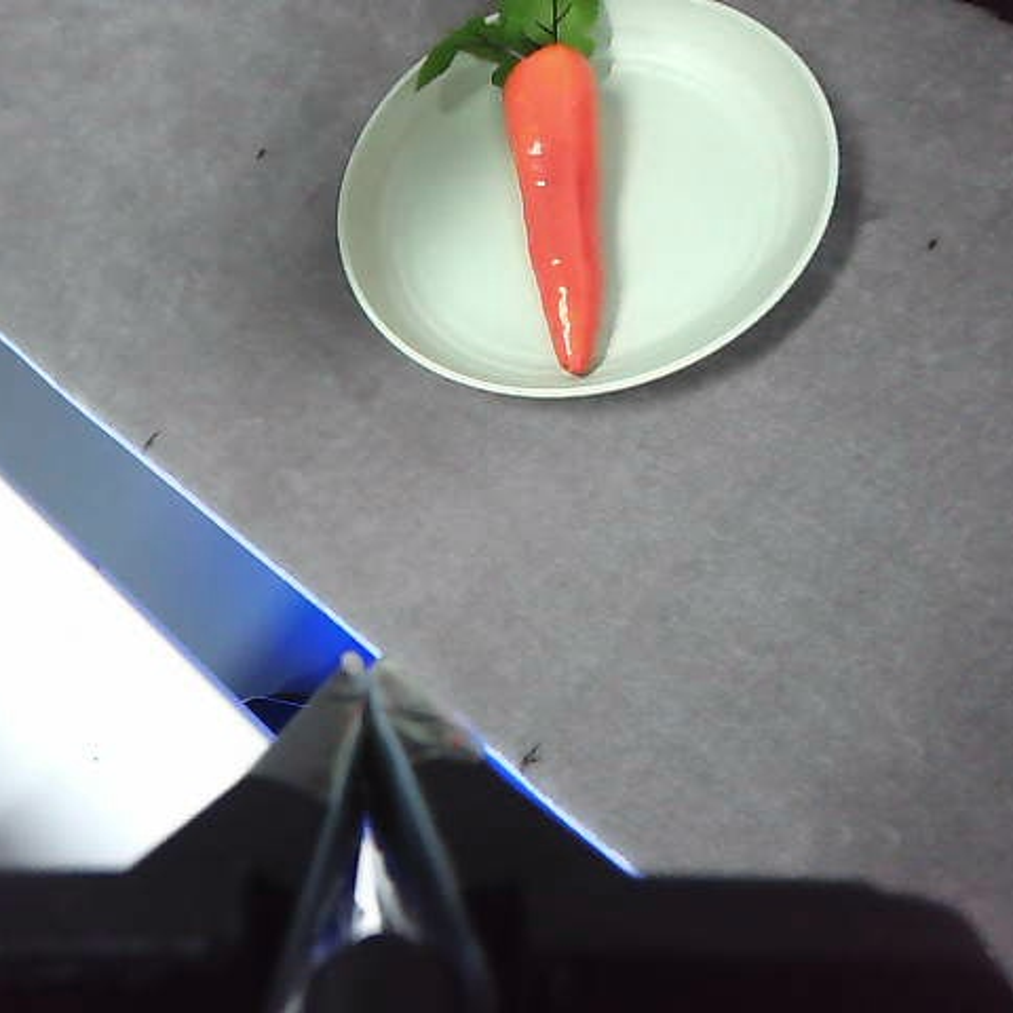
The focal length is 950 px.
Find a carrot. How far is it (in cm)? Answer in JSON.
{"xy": [560, 188], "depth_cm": 37.7}
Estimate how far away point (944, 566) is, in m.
0.323
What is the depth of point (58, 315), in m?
0.470
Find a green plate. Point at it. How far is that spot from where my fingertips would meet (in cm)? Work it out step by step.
Where the fingertips would meet: pixel (368, 687), depth ≈ 13.4 cm
Green plate: pixel (712, 209), depth ≈ 38.7 cm
Ahead = object depth - fingertip depth = 38.7 - 13.4 = 25.3 cm
Right of the fingertips ≈ 13.9 cm
Down from the fingertips ≈ -14.5 cm
Total distance = sqrt(ahead^2 + right^2 + down^2) = sqrt(25.3^2 + 13.9^2 + (-14.5)^2) = 32.3 cm
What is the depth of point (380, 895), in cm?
11.3
